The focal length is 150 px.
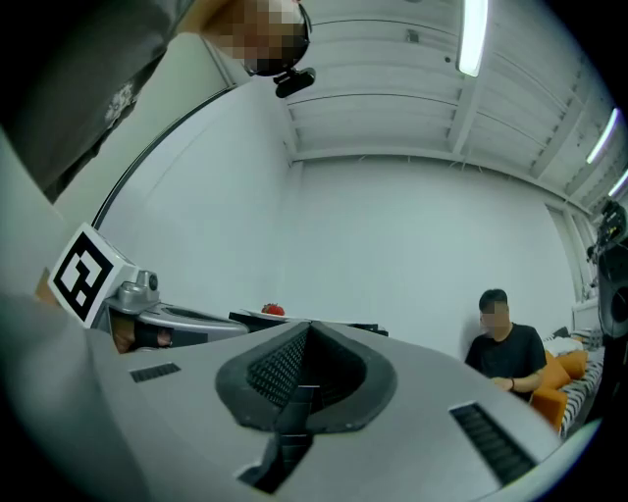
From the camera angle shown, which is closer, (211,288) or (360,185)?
(211,288)

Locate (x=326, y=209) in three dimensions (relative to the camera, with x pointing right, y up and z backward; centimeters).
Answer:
(12.2, 36.8, -132.6)

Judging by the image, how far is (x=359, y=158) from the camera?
146.8cm

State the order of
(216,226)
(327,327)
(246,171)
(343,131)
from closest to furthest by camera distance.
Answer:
(327,327), (216,226), (246,171), (343,131)

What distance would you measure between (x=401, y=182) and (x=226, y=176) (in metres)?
1.467

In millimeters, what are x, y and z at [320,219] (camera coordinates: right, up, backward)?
(67, 271, -1300)

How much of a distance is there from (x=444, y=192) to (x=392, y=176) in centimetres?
55.1

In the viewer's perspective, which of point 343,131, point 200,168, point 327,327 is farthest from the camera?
point 343,131

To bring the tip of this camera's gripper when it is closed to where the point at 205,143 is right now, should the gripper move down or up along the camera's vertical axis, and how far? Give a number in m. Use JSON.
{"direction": "up", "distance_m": 0.568}

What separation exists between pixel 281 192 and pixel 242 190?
574mm

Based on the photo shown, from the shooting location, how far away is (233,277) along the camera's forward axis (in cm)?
79.4

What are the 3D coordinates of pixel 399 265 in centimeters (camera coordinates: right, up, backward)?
(64.9, -11.8, -101.2)

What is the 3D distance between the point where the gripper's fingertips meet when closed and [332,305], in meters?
1.000

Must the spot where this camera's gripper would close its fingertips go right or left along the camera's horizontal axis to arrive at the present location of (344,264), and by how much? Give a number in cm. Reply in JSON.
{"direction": "right", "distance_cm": 25.2}

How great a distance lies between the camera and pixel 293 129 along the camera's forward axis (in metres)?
1.330

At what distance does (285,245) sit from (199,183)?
0.775 m

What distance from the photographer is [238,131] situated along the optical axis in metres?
0.738

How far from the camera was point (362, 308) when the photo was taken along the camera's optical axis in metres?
0.975

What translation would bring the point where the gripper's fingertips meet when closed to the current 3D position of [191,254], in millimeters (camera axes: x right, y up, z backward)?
(-522, 31, -437)

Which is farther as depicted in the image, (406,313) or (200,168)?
(406,313)

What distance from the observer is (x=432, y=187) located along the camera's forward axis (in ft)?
3.767

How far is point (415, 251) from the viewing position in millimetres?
1012

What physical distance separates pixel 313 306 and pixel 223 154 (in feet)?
3.732

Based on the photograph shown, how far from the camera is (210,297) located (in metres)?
0.633

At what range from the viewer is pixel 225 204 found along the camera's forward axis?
72.4 centimetres

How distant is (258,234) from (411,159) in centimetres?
175.9

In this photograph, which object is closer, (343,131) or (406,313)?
(406,313)
